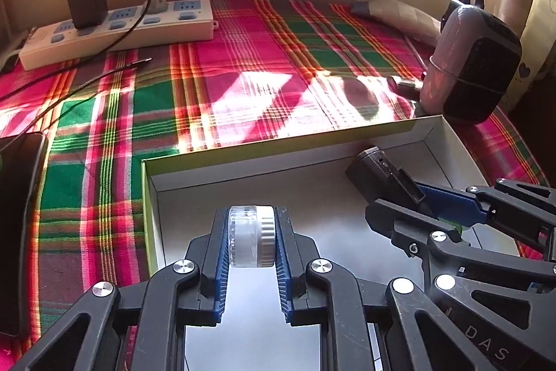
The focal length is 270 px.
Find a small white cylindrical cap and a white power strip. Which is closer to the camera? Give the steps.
Small white cylindrical cap: pixel (251, 236), depth ≈ 9.9 cm
White power strip: pixel (168, 31), depth ≈ 26.5 cm
Comparison: 9.9 < 26.5
Closer to the camera: small white cylindrical cap
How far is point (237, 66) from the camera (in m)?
0.257
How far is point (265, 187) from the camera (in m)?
0.173
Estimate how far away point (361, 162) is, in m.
0.140
